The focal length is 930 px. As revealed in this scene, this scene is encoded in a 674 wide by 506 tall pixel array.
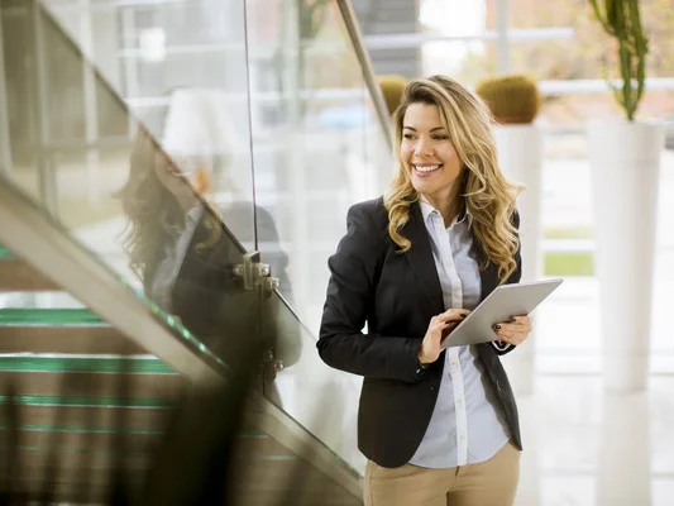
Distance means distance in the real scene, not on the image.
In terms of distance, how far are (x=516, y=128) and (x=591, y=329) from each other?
2.21 meters

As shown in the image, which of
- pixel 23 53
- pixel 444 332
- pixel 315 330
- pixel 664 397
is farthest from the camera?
pixel 664 397

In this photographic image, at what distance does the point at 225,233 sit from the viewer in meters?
2.01

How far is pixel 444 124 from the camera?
2.10m

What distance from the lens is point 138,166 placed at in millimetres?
1582

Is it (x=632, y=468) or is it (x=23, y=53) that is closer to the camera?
(x=23, y=53)

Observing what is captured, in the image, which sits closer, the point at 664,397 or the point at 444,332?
the point at 444,332

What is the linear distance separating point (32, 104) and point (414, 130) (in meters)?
1.04

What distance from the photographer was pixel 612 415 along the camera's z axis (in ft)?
15.7

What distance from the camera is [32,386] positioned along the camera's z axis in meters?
1.68

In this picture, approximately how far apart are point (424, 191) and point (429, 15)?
16.3ft

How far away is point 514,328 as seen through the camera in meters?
2.04

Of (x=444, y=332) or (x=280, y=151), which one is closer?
(x=444, y=332)

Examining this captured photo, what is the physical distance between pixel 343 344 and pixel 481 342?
303mm

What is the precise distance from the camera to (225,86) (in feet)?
7.00

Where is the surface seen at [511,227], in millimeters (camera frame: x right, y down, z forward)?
(413, -61, 2186)

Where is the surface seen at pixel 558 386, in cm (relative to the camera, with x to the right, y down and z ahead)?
(130, 78, 541)

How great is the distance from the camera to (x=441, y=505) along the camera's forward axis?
82.8 inches

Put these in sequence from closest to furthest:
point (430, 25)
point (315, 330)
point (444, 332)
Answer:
point (444, 332), point (315, 330), point (430, 25)

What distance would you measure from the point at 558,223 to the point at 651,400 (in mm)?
3100

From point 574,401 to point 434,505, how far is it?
322 centimetres

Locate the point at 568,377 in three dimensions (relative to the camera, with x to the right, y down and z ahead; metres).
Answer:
(1.40, 0.75, 5.60)

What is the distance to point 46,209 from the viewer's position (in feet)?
4.35
